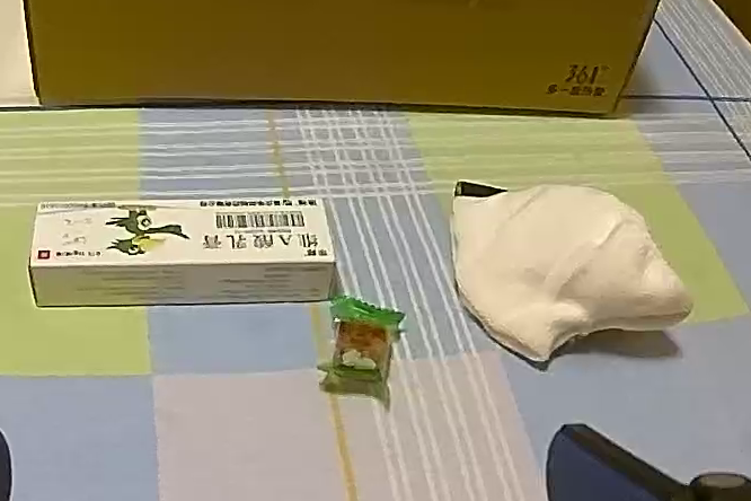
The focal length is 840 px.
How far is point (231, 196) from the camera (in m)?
0.403
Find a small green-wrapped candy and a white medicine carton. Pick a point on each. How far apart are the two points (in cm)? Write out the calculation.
Small green-wrapped candy: pixel (360, 346), depth ≈ 32.9 cm
White medicine carton: pixel (183, 251), depth ≈ 33.8 cm
Gap in the image plane ≈ 8.0 cm
Depth gap = 33.8 − 32.9 = 0.9 cm
Total distance = √(gap in the image plane² + depth gap²) = √(8.0² + 0.9²) = 8.1 cm
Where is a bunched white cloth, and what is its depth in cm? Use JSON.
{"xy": [559, 269], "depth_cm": 33.6}
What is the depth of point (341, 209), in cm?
40.2
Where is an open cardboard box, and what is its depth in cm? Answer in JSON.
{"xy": [347, 8], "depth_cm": 40.5}
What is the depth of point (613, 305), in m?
0.323
